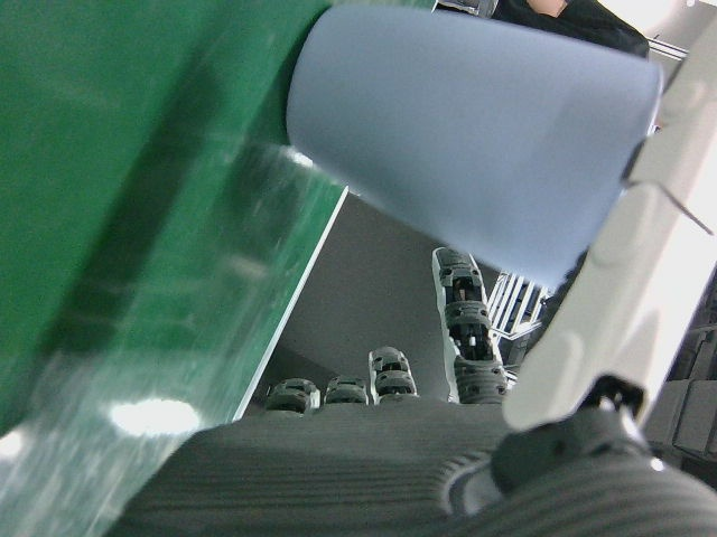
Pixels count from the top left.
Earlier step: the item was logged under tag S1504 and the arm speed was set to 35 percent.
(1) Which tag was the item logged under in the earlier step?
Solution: Tag S1504
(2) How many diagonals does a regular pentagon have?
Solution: A regular pentagon has five diagonals.
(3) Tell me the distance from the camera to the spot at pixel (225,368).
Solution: 20.5 cm
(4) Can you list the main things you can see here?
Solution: I can see a pale blue-grey cup, a shiny green surface, and black and white jointed robot fingers.
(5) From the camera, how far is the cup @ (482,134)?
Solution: 10.2 cm
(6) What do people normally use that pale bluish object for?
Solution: Holding drinks
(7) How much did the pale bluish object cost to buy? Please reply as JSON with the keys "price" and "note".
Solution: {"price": null, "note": "The price can't be told from the photo."}
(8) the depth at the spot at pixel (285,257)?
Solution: 22.3 cm
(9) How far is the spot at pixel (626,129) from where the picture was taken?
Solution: 9.2 cm
